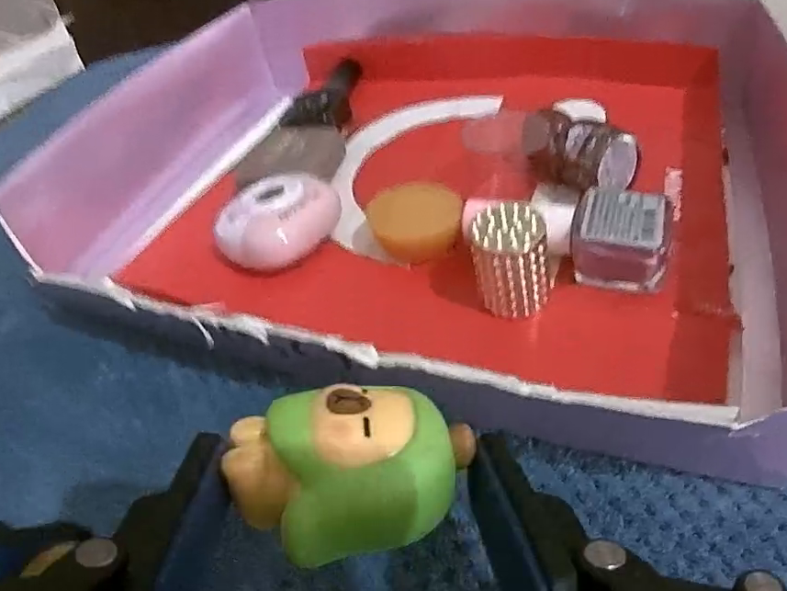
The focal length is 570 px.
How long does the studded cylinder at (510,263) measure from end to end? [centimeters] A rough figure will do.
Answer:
Somewhere around 4 cm.
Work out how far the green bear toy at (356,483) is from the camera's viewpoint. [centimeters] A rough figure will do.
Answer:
10 cm from the camera.
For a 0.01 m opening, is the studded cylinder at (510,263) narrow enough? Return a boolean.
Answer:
False
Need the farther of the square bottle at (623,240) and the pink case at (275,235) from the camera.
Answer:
The pink case.
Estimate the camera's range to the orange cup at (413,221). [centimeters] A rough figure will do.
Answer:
About 21 cm.
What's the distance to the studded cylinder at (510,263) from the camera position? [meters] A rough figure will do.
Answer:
Its depth is about 0.17 m.
